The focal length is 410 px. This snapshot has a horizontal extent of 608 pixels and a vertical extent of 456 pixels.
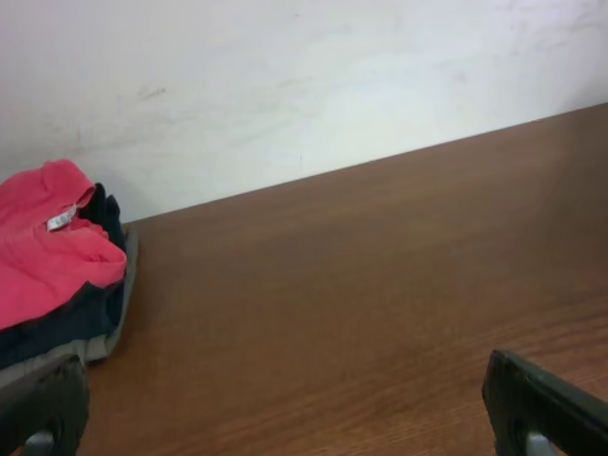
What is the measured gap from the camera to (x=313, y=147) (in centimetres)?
62.7

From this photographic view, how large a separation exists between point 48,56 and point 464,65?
0.570 m

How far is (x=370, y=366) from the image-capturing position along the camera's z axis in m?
0.311

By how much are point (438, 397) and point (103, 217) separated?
1.359ft

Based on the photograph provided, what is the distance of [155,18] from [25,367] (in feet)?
1.361

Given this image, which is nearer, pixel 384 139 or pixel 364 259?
pixel 364 259

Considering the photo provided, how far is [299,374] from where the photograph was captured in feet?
1.030

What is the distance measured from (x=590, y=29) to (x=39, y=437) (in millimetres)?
826

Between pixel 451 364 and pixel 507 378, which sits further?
pixel 451 364

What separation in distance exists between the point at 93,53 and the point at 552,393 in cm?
58.1

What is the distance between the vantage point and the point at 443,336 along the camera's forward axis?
1.071 ft

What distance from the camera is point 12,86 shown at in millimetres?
496

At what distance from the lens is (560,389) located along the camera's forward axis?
7.4 centimetres

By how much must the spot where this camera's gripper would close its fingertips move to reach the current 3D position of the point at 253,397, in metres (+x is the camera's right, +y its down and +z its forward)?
(-0.033, 0.091, 0.207)

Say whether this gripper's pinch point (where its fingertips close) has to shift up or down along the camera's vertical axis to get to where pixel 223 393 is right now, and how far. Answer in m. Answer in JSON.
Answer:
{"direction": "down", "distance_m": 0.091}

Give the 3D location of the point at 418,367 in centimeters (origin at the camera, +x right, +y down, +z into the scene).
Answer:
(8.4, 10.3, 30.4)

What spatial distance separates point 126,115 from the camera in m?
0.543

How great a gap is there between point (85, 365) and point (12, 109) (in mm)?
363

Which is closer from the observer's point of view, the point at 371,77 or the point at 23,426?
the point at 23,426

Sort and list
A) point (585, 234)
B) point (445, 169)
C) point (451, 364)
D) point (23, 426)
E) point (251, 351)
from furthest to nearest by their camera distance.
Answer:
point (445, 169), point (585, 234), point (251, 351), point (451, 364), point (23, 426)

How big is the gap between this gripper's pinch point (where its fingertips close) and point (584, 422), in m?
0.057

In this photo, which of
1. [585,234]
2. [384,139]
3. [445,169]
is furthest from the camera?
[384,139]

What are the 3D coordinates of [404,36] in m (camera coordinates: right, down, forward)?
(0.141, -0.270, 0.581)

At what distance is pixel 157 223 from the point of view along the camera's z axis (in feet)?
1.927

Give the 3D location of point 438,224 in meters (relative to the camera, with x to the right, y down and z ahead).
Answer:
(0.151, -0.003, 0.467)

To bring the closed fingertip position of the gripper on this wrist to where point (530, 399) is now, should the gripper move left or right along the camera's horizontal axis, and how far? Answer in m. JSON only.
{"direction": "right", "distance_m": 0.048}

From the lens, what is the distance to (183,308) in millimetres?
407
